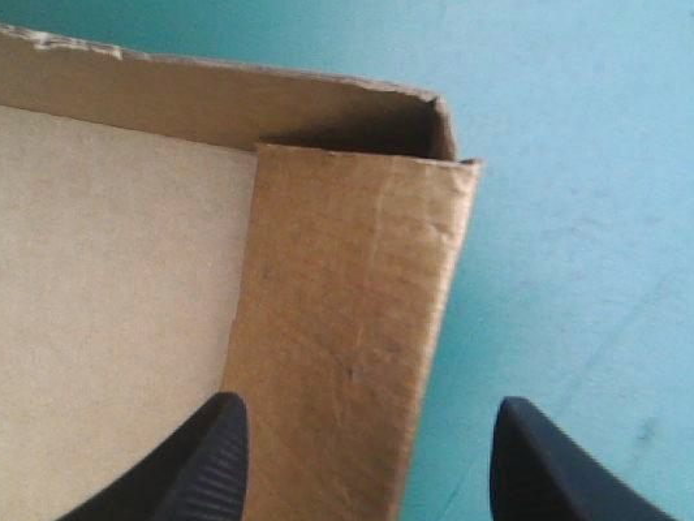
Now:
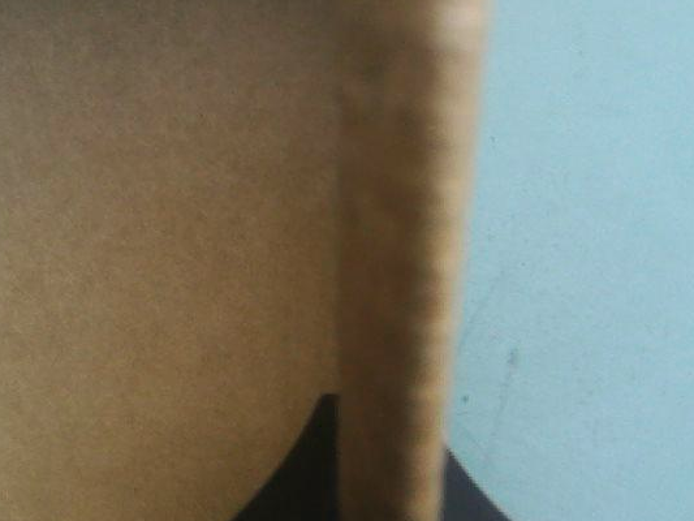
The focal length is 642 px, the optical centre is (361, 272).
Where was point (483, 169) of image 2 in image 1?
[655, 80]
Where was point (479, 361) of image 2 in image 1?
[588, 438]
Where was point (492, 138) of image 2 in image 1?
[685, 12]
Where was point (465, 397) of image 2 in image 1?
hidden
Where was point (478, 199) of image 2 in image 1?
[634, 142]
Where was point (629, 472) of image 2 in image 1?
out of view
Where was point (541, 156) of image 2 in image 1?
out of view
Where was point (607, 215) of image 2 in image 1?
out of view
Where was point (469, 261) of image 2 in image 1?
[597, 261]
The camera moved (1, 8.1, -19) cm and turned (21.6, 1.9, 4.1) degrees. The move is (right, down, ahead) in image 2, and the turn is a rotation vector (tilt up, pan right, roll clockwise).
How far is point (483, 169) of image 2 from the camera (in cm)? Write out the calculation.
Same point in image 1: (655, 80)
Lens distortion: small
Corrected for the turn = (655, 80) rotated by (-21.6, -1.9, -4.1) degrees = (612, 310)
Shift in y = 310 - 169 = 141 px
Pixels from centre = 310 - 272 = 38 px
Depth = (focal length × move down - pixels from centre × move ahead) / shift = (642 × 8.1 - 38 × (-19)) / 141 = (5200.2 - (-722)) / 141 = 5922.2 / 141 = 42.0 cm
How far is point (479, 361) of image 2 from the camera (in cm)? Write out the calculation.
Same point in image 1: (588, 438)
Lens distortion: small
Corrected for the turn = (588, 438) rotated by (-21.6, -1.9, -4.1) degrees = (628, 714)
Shift in y = 714 - 361 = 353 px
Pixels from centre = 714 - 272 = 442 px
Depth = (focal length × move down - pixels from centre × move ahead) / shift = (642 × 8.1 - 442 × (-19)) / 353 = (5200.2 - (-8398)) / 353 = 13598.2 / 353 = 38.5 cm
